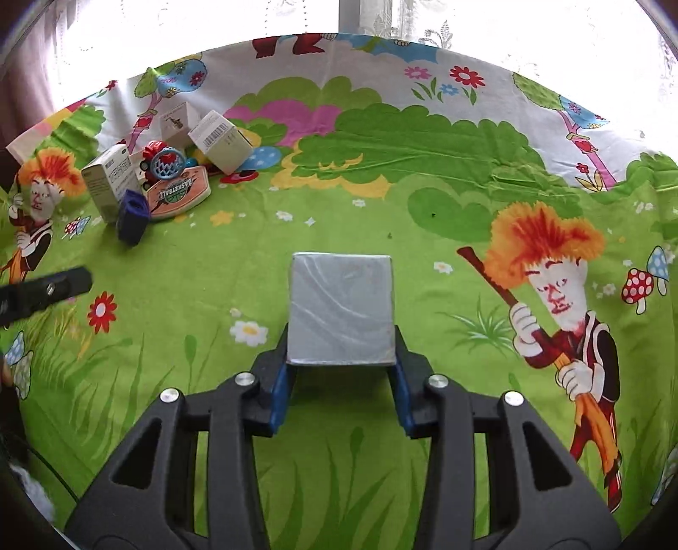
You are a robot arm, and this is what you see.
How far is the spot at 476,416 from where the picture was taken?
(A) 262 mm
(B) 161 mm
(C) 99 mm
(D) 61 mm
(D)
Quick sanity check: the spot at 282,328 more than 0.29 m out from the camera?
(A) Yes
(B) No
(B)
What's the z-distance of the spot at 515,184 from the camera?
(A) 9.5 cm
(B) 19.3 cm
(B)
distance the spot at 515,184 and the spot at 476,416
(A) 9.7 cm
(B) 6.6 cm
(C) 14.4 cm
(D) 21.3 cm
(D)
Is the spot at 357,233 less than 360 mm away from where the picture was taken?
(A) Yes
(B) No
(A)
